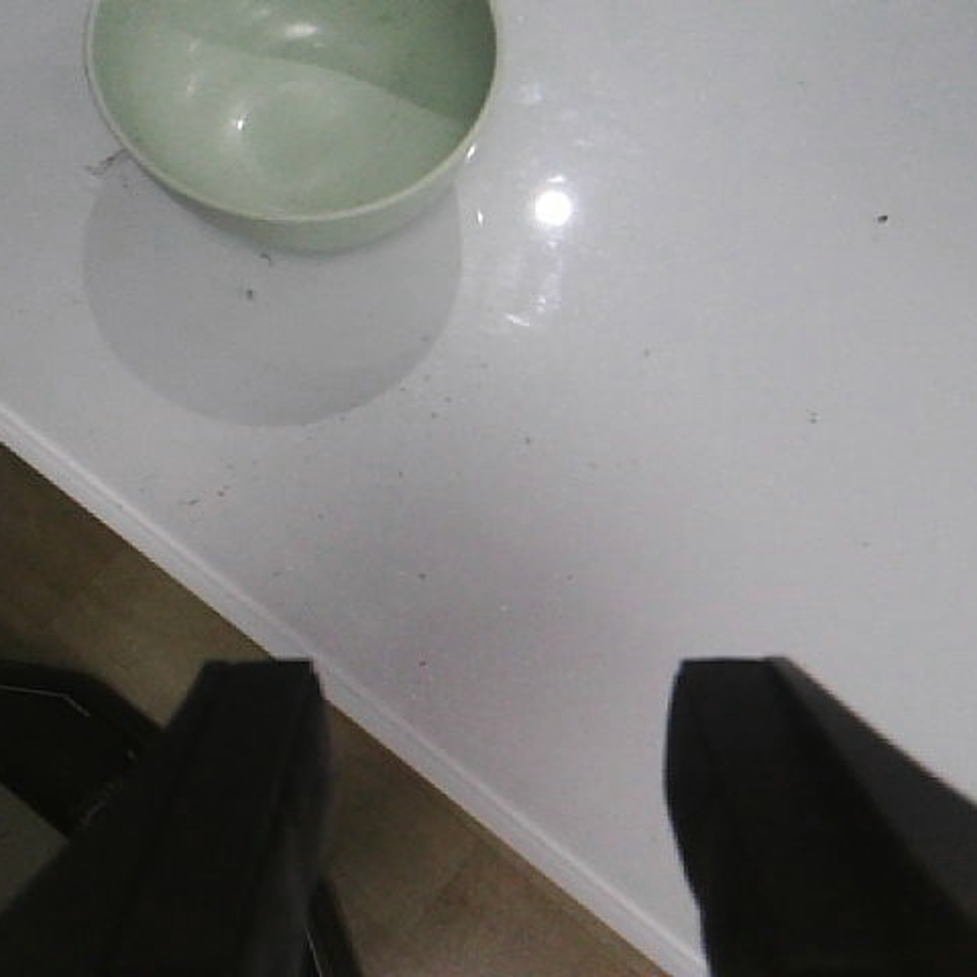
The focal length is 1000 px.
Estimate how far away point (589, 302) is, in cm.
37.3
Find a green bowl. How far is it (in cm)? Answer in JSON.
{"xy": [314, 121], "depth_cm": 38.2}
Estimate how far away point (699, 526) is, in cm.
35.0
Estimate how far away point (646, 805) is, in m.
0.321
